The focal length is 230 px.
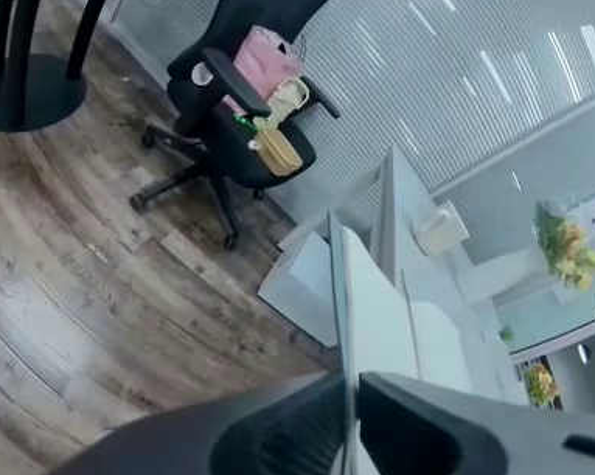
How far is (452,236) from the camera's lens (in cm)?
37.1

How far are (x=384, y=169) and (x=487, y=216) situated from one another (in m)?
0.803

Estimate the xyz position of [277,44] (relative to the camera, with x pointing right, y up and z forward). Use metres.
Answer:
(-0.105, 0.702, 0.744)

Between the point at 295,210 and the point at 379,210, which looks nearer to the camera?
the point at 379,210

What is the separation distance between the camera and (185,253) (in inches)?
35.86

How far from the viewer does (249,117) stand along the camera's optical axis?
2.712 ft

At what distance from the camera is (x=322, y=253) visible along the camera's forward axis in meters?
1.040

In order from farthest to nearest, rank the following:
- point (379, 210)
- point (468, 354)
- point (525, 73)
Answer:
point (525, 73) → point (379, 210) → point (468, 354)

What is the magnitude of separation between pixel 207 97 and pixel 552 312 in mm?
2863

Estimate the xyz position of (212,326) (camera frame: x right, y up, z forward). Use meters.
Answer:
(-0.320, -0.317, 0.824)

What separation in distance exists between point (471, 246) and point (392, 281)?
1.243 metres

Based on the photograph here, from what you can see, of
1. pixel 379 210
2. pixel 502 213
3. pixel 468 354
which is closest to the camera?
pixel 468 354

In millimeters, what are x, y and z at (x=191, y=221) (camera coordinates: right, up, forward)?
(-450, 72, 999)

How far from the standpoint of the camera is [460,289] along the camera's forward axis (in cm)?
49.3

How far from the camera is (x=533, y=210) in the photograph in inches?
34.27

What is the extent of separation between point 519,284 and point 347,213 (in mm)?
1313

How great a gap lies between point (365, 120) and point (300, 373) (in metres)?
1.180

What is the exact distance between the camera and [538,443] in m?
0.023

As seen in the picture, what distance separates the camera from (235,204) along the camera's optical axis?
1.206m

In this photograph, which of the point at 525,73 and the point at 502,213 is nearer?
the point at 525,73

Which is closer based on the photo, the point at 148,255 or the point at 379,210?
the point at 379,210

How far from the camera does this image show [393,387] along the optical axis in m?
0.076

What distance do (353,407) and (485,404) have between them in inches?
2.46
